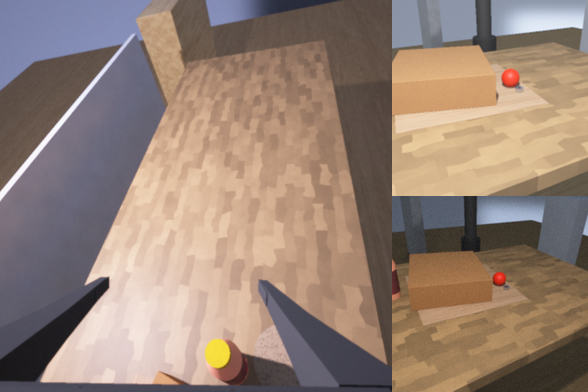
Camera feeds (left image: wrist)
In gripper terms, how much left/right and up/down until the tool tip points at the bottle?
Right: 3.8 centimeters, then down: 14.6 centimeters.
How should I move, left or right, to get my gripper in line with the coaster?
Right.
what's the forward distance to the bottle from the fingertips along the tool axis
14.2 centimeters.
how far till the fingertips are even with the coaster
23.3 centimeters.
Report the coaster's offset above or below the gripper's aim line in the end effector's frame.
Down: 20.7 centimeters.
